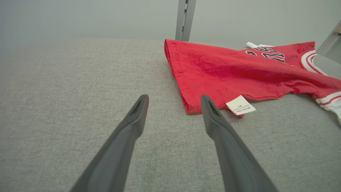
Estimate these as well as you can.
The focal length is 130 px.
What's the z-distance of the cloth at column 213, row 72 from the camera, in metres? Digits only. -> 0.231
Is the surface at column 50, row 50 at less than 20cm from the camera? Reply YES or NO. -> NO.
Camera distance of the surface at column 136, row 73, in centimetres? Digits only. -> 23.9
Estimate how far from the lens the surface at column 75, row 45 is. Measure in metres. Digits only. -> 0.315
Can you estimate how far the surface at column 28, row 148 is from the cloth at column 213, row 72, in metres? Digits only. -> 0.272
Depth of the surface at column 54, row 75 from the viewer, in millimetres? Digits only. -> 220
